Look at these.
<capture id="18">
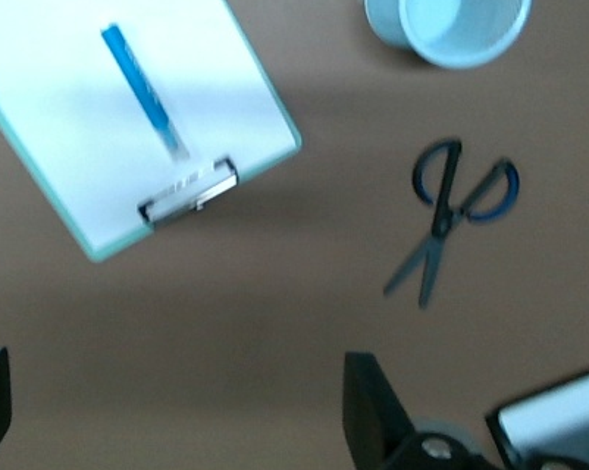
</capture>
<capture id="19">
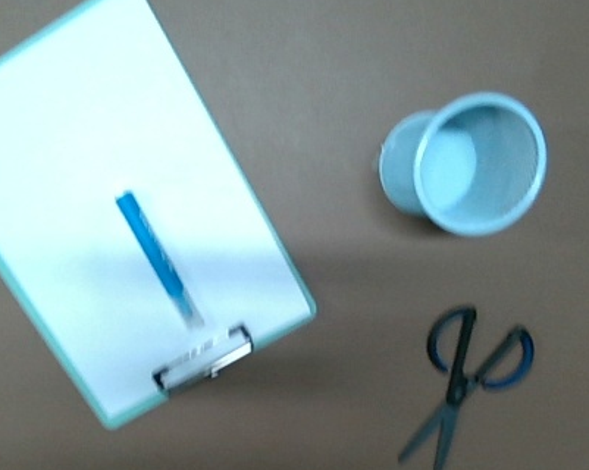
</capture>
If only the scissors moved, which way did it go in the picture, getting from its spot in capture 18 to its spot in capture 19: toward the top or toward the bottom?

Toward the bottom

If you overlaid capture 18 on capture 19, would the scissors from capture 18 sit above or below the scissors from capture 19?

Above

